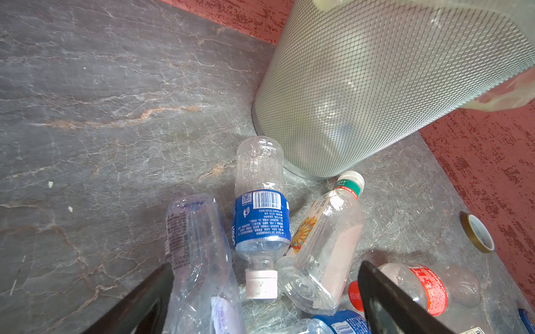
In this image, would the blue-labelled bottle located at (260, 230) be right or left of the tape roll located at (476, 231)?
Answer:
left
versus the tape roll, is the blue-labelled bottle farther or closer in camera depth?
Answer:
closer
Does the blue-labelled bottle measure less than 3 centimeters in width? True or false?
Answer:
false
